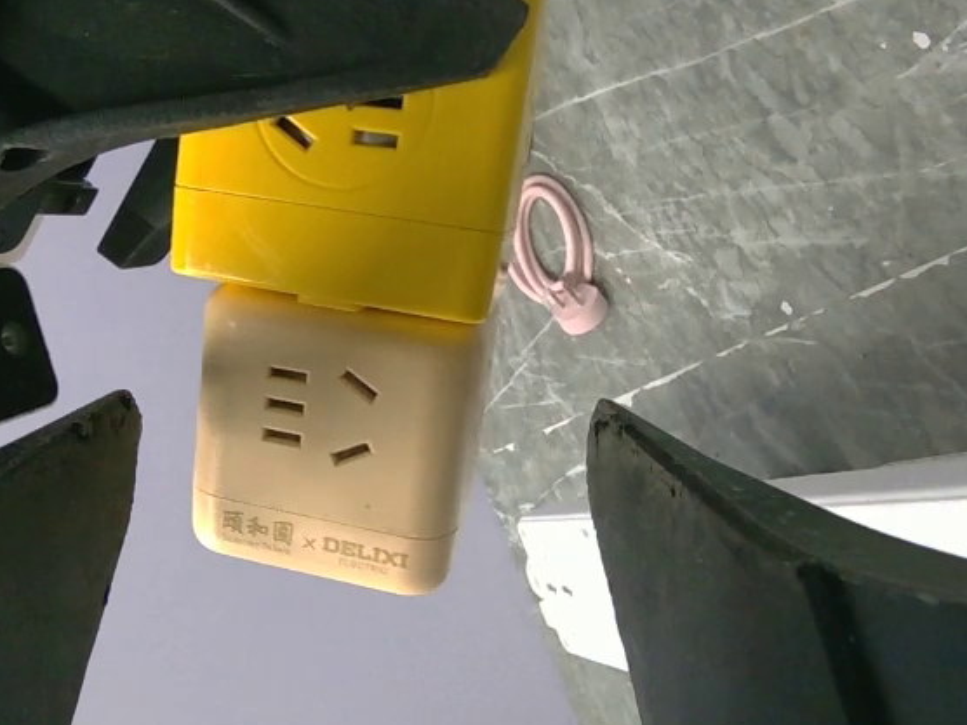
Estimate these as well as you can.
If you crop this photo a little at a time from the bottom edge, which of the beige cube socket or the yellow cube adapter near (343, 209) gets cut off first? the beige cube socket
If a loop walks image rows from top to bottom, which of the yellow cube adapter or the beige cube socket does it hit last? the beige cube socket
